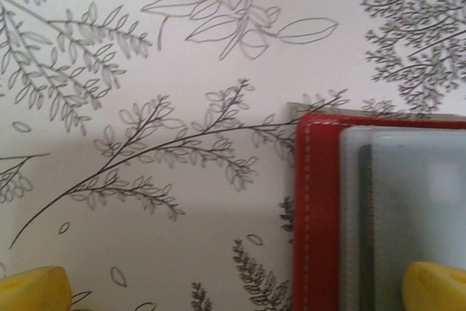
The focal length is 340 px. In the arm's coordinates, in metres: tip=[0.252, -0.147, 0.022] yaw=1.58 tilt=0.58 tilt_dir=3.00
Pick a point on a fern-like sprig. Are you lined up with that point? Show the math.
Fern-like sprig: at (271, 296)
Going straight down, the gripper lands at: (233, 272)
Gap right in the image: about 0.011 m
Gap up in the image: about -0.008 m
Image right, in the arm's axes = (cos(yaw), sin(yaw)) = (cos(1.58), sin(1.58)) = (-0.009, 1.000)
Image up, in the arm's axes = (-sin(yaw), cos(yaw)) = (-1.000, -0.009)
Move = gap right * image right + gap up * image up = 0.011 * (-0.009, 1.000) + (-0.008) * (-1.000, -0.009) = (0.008, 0.011) m
New position = tip + move = (0.252, -0.147) + (0.008, 0.011) = (0.260, -0.136) m
Distance to move = sqrt(0.008^2 + 0.011^2) = 0.014 m
Lined up (within 0.02 m)? 0.014 < 0.02, so yes
